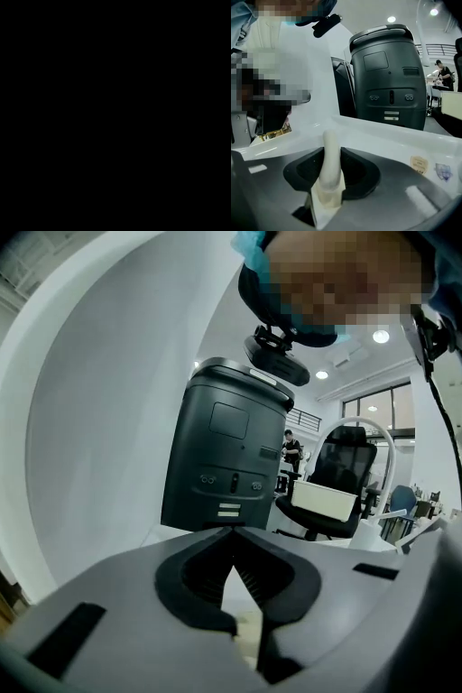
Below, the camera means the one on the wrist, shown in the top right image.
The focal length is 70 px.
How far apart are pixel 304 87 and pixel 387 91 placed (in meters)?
0.456

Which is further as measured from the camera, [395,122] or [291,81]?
[395,122]

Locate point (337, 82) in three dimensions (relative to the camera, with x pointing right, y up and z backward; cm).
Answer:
(-8.7, 33.3, -64.7)

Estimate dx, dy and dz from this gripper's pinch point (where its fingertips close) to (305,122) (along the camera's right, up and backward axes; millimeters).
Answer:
(-128, 22, -126)

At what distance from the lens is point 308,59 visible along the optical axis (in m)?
0.191

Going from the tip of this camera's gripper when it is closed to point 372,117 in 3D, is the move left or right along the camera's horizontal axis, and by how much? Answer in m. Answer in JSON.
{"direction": "right", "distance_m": 0.215}

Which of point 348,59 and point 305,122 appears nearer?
point 305,122

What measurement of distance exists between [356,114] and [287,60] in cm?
57.5

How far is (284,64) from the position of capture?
13.4 centimetres

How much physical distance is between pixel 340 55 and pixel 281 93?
77.12 inches

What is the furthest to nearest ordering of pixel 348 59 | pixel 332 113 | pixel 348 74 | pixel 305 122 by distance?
pixel 348 59, pixel 348 74, pixel 332 113, pixel 305 122

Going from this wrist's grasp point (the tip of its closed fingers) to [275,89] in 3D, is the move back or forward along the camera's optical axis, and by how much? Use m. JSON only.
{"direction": "back", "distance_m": 0.044}

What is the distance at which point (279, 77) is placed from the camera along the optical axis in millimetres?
135

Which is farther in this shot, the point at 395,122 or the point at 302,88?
the point at 395,122

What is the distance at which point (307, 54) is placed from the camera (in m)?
0.183

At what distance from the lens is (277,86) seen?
0.062 meters

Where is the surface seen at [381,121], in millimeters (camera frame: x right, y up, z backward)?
(249, -43, -471)

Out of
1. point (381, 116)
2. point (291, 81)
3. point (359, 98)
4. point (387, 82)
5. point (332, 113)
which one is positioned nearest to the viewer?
point (291, 81)

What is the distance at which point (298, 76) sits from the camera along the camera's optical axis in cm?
18.1

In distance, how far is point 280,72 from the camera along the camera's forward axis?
0.432 feet

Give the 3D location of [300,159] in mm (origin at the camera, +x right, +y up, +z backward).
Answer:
(-48, -48, -56)

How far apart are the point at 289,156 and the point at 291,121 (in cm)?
18.8

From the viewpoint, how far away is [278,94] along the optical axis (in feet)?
0.213

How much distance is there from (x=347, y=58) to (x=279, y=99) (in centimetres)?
199.7

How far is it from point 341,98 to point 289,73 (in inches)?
22.21

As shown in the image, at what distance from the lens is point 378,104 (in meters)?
0.449

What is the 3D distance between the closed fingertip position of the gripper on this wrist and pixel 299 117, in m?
0.183
